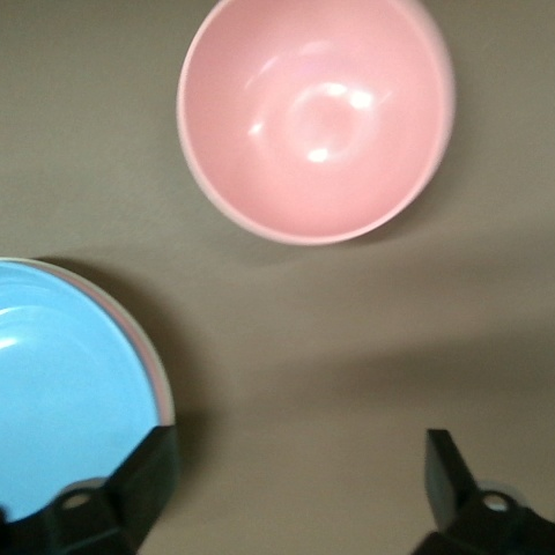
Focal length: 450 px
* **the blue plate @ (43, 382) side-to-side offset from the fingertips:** 0.18 meters to the left
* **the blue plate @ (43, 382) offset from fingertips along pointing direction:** 0.13 meters
